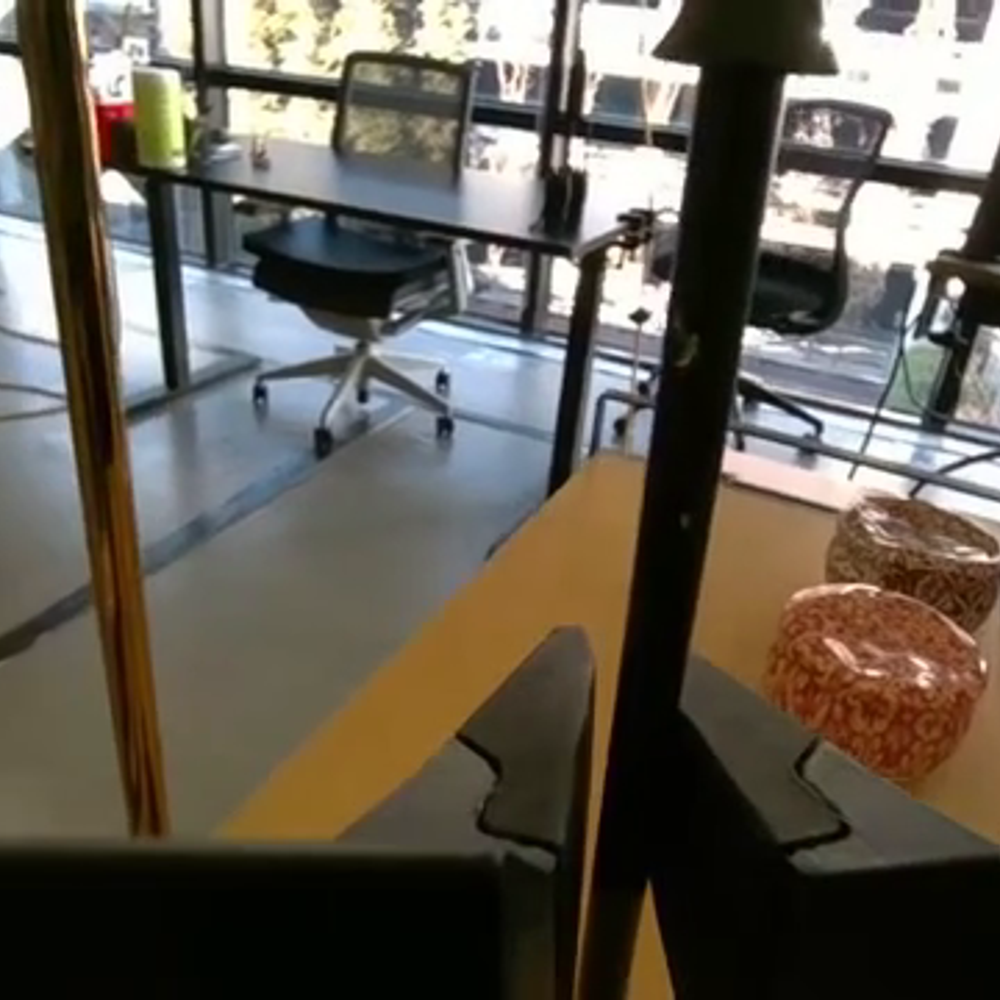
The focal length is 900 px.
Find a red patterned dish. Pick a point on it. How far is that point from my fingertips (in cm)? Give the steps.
Where the fingertips would meet: pixel (602, 665), depth ≈ 11.0 cm
Red patterned dish: pixel (879, 668), depth ≈ 26.1 cm
Forward = object depth − fingertip depth = 26.1 − 11.0 = 15.1 cm
Right of the fingertips ≈ 9.5 cm
Down from the fingertips ≈ 2.7 cm
Total distance = √(forward² + right² + down²) = √(15.1² + 9.5² + 2.7²) = 18.0 cm
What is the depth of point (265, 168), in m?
2.405
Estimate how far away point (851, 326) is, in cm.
324.9
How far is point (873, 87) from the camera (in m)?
2.991
